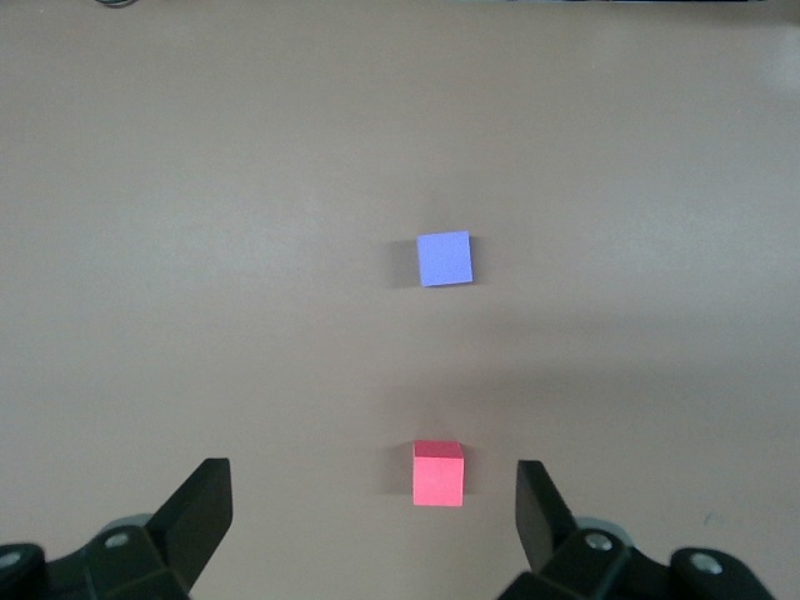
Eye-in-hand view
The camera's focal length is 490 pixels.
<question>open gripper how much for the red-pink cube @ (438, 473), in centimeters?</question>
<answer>6.4 centimeters.</answer>
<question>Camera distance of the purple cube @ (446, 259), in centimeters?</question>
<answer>57.9 centimeters.</answer>
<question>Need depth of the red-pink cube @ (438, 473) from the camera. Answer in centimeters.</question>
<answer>59.9 centimeters.</answer>
